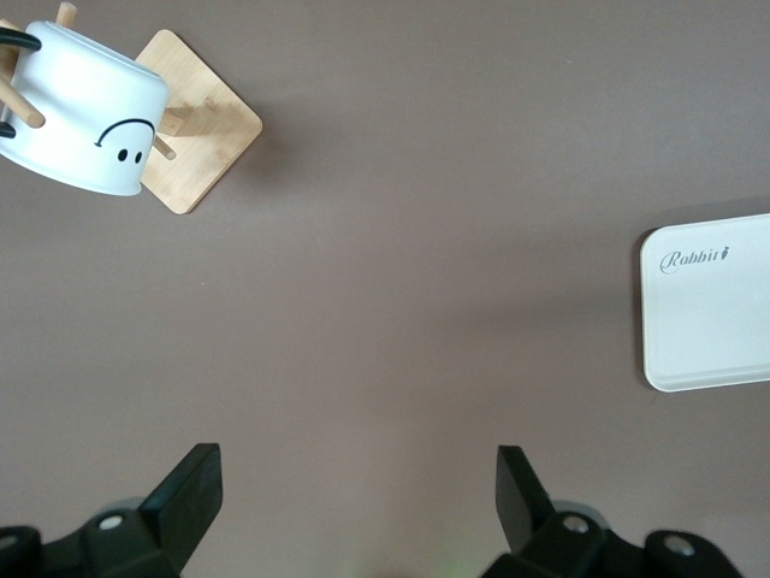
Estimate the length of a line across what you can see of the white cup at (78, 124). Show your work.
True size ≈ 9.2 cm
Edges: (62, 181), (102, 46)
Size in pixels = sqrt((102 - 62)^2 + (181 - 46)^2) = 141 px
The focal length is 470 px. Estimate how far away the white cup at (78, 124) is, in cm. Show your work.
Distance from the camera = focal length * true size / size in pixels = 470 * 9.2 / 141 = 30.7 cm
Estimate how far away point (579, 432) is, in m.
0.64
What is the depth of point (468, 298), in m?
0.61
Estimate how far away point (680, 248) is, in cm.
59.0
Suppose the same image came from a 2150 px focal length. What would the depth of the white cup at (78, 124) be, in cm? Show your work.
Distance from the camera = focal length * true size / size in pixels = 2150 * 9.2 / 141 = 140.3 cm
